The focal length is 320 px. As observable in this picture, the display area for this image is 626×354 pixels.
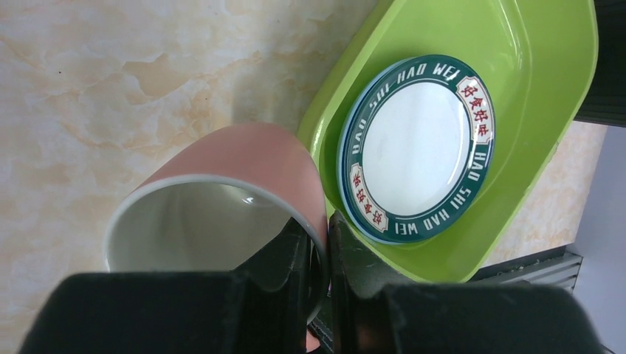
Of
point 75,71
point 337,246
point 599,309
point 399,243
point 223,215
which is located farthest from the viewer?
point 599,309

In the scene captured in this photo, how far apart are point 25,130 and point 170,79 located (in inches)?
3.78

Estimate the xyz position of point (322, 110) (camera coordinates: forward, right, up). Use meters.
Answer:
(0.219, 0.003, 0.045)

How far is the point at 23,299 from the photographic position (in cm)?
22.6

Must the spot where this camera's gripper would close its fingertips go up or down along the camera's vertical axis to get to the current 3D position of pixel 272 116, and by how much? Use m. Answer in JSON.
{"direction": "up", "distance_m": 0.073}

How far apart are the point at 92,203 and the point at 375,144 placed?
9.75 inches

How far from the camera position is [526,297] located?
0.032 metres

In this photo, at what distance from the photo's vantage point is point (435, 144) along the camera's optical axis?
1.188ft

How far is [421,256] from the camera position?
0.377 m

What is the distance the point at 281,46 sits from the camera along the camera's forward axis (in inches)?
10.73

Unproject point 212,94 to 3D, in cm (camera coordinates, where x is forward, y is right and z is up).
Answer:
(25.5, -8.4, 6.7)

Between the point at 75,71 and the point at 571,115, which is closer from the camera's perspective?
the point at 75,71

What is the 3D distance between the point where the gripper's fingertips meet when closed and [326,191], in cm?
15.4

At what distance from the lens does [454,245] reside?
1.247 ft

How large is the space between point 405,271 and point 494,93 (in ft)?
0.885

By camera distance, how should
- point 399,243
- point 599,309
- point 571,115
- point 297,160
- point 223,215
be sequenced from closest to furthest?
1. point 297,160
2. point 223,215
3. point 399,243
4. point 571,115
5. point 599,309

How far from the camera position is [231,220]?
18.9 centimetres

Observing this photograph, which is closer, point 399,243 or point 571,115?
point 399,243

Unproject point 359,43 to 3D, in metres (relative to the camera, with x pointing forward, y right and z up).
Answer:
(0.247, 0.032, 0.103)

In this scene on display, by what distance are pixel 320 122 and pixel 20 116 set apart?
193mm

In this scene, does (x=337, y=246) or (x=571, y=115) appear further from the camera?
(x=571, y=115)

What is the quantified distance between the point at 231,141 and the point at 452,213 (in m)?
0.318

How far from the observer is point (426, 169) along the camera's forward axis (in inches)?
14.39

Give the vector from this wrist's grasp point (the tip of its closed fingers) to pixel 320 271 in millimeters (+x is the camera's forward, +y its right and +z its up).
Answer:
(-33, 1, -15)

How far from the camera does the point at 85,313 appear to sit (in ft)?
0.103

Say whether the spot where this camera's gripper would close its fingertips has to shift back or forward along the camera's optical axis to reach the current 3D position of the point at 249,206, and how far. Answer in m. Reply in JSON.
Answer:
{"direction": "forward", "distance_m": 0.052}

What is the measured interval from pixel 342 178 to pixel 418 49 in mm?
169
